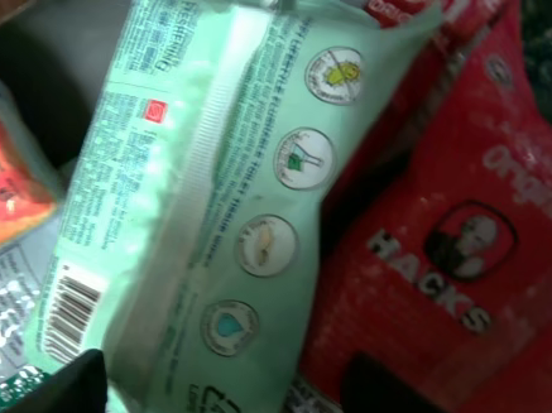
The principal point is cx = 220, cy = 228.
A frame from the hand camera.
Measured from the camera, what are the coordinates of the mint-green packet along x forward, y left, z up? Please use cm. [8.8, 0.1, 0.8]
